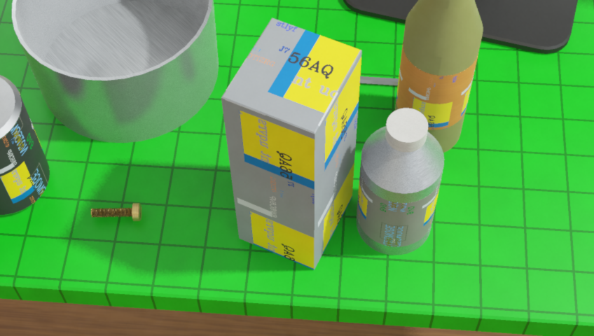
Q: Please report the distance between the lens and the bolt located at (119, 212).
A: 854 mm
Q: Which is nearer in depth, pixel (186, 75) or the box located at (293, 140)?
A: the box located at (293, 140)
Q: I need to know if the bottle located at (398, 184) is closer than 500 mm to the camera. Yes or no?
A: no
